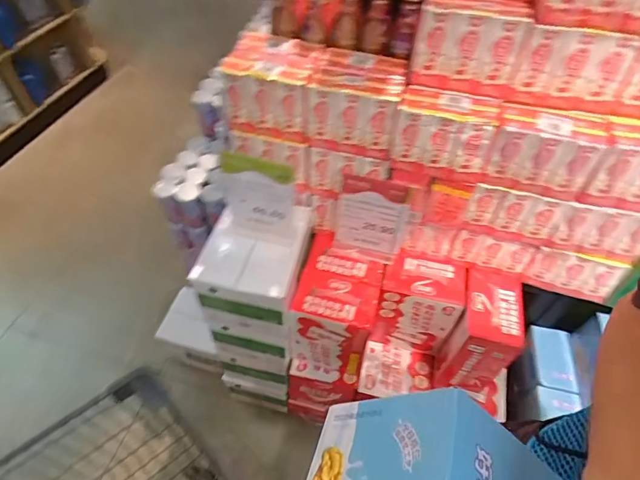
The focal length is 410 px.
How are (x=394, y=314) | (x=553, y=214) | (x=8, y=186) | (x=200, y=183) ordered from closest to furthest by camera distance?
(x=553, y=214) → (x=394, y=314) → (x=200, y=183) → (x=8, y=186)

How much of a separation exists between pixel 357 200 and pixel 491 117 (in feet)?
1.015

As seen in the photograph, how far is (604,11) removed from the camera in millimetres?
598

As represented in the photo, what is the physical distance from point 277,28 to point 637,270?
88.5 cm

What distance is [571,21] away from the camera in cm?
61.5

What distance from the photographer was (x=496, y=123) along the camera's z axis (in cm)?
68.9

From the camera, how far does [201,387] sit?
1.363 metres

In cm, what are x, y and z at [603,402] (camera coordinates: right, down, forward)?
(19.7, 11.3, 28.4)

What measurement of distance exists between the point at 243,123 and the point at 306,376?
0.665m

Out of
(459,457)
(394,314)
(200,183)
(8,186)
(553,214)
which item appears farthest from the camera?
(8,186)

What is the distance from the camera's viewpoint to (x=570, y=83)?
684 millimetres

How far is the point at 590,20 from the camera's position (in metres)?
0.610

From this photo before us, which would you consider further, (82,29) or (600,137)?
(82,29)

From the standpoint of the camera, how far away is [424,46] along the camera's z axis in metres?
0.705

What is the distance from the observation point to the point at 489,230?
2.855 feet

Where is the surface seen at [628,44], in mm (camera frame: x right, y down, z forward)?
(470, -298, 625)

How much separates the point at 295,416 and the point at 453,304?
738 mm

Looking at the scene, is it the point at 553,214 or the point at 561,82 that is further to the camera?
the point at 553,214

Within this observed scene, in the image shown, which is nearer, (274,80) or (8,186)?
(274,80)

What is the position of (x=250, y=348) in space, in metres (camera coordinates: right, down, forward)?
(-0.178, 0.276, 1.041)

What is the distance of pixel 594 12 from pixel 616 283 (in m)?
0.545

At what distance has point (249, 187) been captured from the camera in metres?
0.811

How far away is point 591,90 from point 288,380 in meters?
0.959
